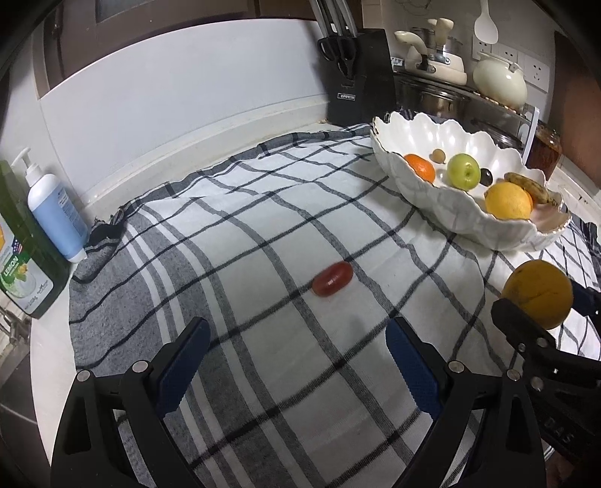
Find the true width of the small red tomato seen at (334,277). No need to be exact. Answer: about 18 mm
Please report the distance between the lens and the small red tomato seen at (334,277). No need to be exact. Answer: about 164 mm
